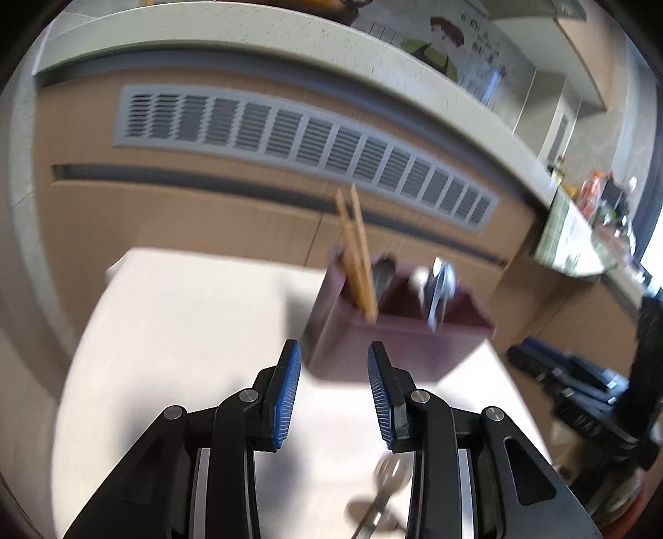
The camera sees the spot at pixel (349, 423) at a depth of nine inches.
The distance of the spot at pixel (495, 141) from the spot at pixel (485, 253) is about ten inches.
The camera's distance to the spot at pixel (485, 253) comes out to eighteen inches.
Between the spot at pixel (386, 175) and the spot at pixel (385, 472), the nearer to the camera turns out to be the spot at pixel (385, 472).
